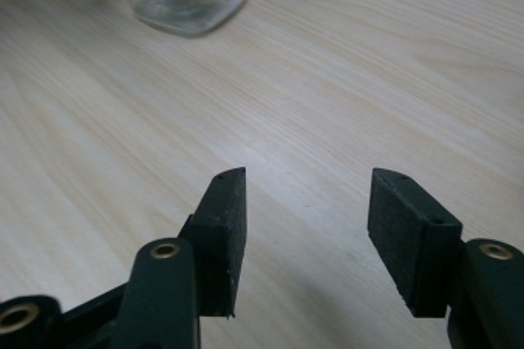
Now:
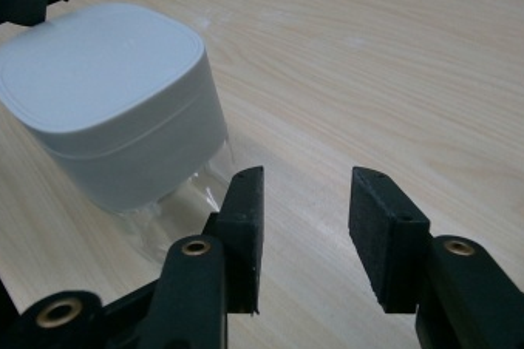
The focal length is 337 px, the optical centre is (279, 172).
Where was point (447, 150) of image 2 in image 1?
[440, 46]
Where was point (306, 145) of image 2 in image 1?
[285, 41]
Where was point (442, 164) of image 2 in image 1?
[434, 59]
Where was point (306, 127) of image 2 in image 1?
[285, 23]
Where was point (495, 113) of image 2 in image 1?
[493, 12]
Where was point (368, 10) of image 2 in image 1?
out of view
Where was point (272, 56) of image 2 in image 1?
out of view
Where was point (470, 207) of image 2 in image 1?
[463, 100]
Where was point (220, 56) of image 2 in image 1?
out of view
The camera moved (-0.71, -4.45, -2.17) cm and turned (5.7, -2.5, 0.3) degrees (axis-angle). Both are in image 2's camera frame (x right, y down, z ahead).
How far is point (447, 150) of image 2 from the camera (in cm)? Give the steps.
Match in image 1: (440, 46)
Lens distortion: small
With the camera's turn undone = (440, 46) rotated by (-5.7, 2.5, -0.3) degrees = (452, 80)
Parallax in y = 80 - 150 = -70 px
Pixels from centre = 80 - 172 = -92 px
Depth = (focal length * move down - pixels from centre * move ahead) / parallax = (337 * (-4.45) - (-92) * (-2.17)) / (-70) = (-1499.65 - 199.64) / (-70) = -1699.29 / (-70) = 24.3 cm
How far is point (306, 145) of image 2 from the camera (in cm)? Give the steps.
Match in image 1: (285, 41)
Lens distortion: small
With the camera's turn undone = (285, 41) rotated by (-5.7, 2.5, -0.3) degrees = (299, 78)
Parallax in y = 78 - 145 = -67 px
Pixels from centre = 78 - 172 = -94 px
Depth = (focal length * move down - pixels from centre * move ahead) / parallax = (337 * (-4.45) - (-94) * (-2.17)) / (-67) = (-1499.65 - 203.98) / (-67) = -1703.63 / (-67) = 25.4 cm
